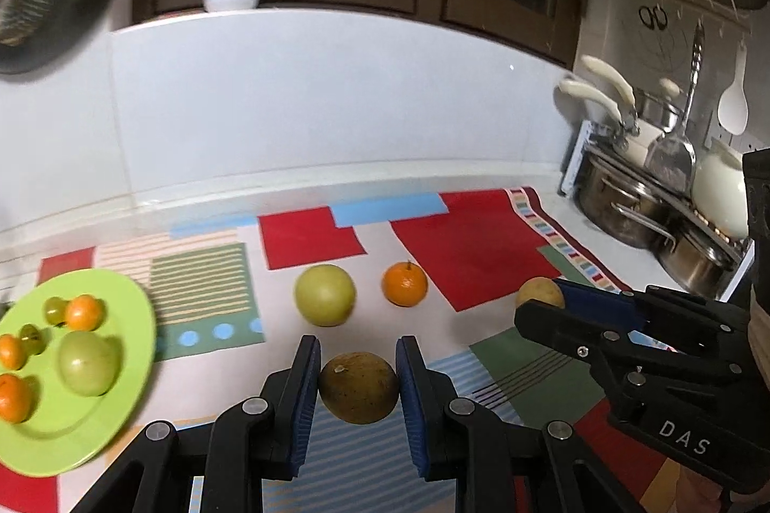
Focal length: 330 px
Width-wise, the big yellow-green fruit at 324,293 comes in at 4.8 cm.
Width-wise, the orange at 404,280 comes in at 4.1 cm.
The orange at 404,280 lies at a distance from the big yellow-green fruit at 324,293 of about 7.4 cm.
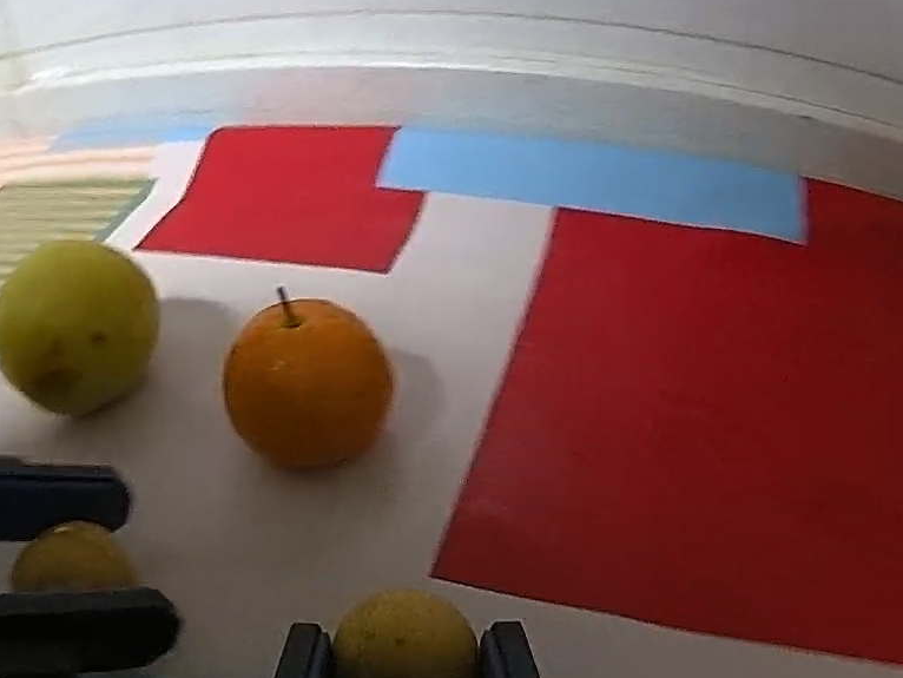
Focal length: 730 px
The big yellow-green fruit at 76,315 lies at a distance from the orange at 305,374 of about 6.6 cm.
